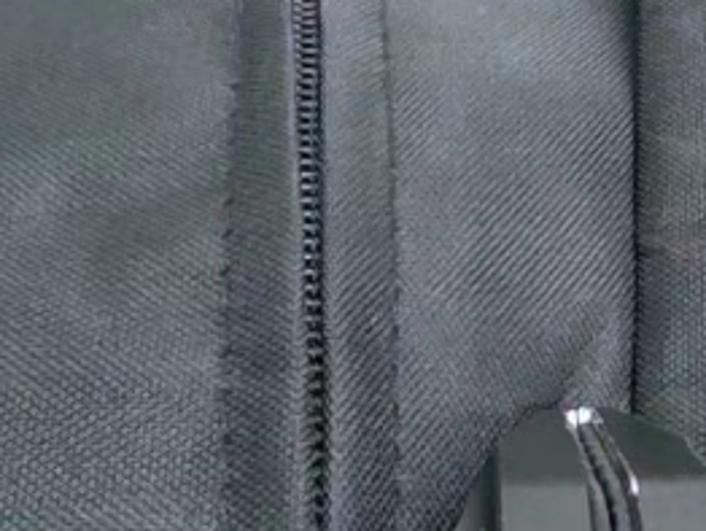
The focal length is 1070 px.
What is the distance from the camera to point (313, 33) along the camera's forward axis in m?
0.132

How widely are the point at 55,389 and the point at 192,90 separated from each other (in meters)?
0.041

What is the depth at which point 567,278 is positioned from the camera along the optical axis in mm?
110

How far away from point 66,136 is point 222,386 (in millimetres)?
41

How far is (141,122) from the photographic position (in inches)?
4.98

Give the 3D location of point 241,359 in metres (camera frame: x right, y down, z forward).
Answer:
(-0.010, 0.009, 0.104)

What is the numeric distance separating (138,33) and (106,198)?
28 millimetres

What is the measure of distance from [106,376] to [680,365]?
5.6 cm

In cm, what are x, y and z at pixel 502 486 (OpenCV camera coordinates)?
(1.1, 1.6, 7.6)

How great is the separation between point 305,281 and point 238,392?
0.044 ft

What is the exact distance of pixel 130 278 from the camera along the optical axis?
0.113 metres

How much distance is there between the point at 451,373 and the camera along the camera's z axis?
3.96 inches

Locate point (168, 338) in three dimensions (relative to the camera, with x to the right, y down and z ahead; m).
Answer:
(-0.018, 0.007, 0.108)

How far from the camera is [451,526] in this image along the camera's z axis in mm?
91

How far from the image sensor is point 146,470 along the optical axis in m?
0.099

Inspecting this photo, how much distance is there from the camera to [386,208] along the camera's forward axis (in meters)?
0.114

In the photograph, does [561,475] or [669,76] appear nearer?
[561,475]

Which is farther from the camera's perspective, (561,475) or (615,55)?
(615,55)

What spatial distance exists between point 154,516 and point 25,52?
0.227 feet

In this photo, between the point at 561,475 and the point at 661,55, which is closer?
the point at 561,475

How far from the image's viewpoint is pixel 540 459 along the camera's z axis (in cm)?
8.0
